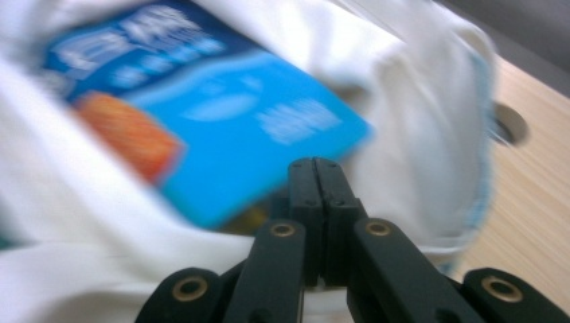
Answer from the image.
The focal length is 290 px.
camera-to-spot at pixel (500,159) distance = 25 cm.
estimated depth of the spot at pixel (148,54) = 16 cm.
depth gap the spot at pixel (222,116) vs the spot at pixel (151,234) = 5 cm.
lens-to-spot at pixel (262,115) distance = 13 cm.
